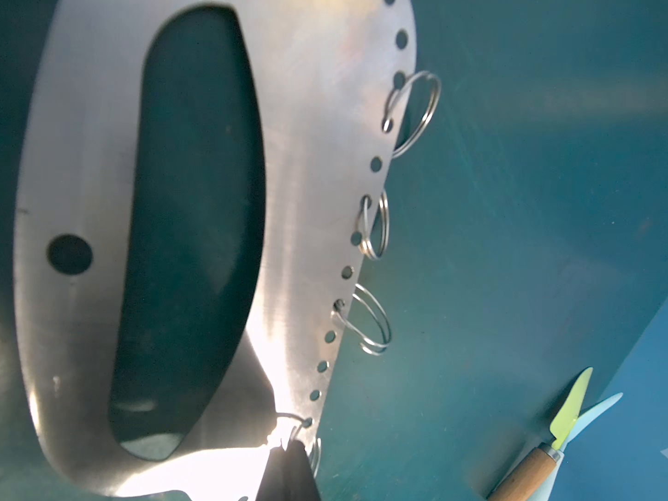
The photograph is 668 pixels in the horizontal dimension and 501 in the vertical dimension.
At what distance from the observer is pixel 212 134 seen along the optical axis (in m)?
0.070

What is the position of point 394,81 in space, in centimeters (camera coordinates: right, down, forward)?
(1.5, -4.2, 9.2)

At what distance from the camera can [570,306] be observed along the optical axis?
0.267 metres

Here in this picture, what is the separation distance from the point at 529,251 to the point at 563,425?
279mm

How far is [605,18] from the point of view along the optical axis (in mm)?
154

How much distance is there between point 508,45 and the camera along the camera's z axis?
0.124 metres

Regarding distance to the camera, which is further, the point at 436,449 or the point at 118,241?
the point at 436,449

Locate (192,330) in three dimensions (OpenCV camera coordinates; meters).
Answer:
(-0.039, 0.021, 0.078)

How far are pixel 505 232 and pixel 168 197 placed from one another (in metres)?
0.158

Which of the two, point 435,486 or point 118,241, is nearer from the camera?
point 118,241

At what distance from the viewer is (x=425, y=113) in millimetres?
110

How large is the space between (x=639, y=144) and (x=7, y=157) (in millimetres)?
303

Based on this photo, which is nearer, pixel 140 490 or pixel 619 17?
pixel 140 490

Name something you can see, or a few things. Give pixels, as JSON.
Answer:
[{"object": "keyring", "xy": [365, 227]}]

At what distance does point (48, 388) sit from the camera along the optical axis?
57 mm

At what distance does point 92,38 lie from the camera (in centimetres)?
5.1

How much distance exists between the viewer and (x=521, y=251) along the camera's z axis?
186 mm

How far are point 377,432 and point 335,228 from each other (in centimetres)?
12.0
